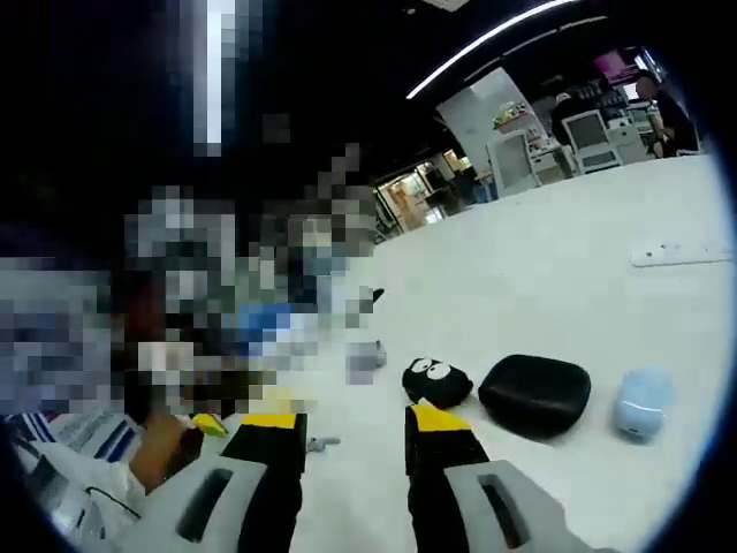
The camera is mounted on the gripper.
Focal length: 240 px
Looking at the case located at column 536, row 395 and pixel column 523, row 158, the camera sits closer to the case located at column 536, row 395.
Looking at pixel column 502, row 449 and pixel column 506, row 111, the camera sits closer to pixel column 502, row 449.
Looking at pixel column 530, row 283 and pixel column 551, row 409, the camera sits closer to pixel column 551, row 409.
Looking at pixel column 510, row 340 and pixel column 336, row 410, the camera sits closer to pixel column 510, row 340.
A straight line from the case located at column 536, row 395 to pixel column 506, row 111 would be 3.935 meters long.
